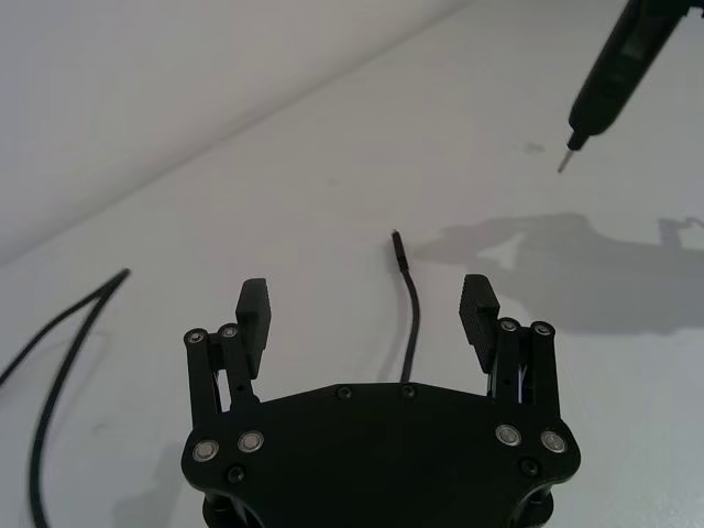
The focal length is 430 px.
Depth-wise, the spot at pixel [679, 102] or the spot at pixel [688, 175]: which comes first?
A. the spot at pixel [679, 102] B. the spot at pixel [688, 175]
Answer: B
Depth-wise, the spot at pixel [608, 199] or the spot at pixel [68, 210]: which comes first?
A. the spot at pixel [608, 199] B. the spot at pixel [68, 210]
Answer: A
Depth-wise, the spot at pixel [232, 227] or the spot at pixel [613, 297]: which comes first?
A. the spot at pixel [613, 297] B. the spot at pixel [232, 227]
Answer: A
I'm wondering how far the spot at pixel [68, 210] is from the spot at pixel [679, 102].
A. 622 mm B. 405 mm
Answer: A
What's the distance from my viewpoint to the spot at pixel [62, 396]?
A. 174 mm B. 312 mm C. 559 mm
Answer: B
How far from the spot at pixel [608, 199] is the spot at pixel [62, 396]?
A. 55 mm B. 222 mm C. 110 mm D. 447 mm
Answer: D
Between the spot at pixel [613, 297] and the spot at pixel [688, 175], how far is it?
A. 154 mm B. 37 mm C. 315 mm D. 75 mm
Answer: A
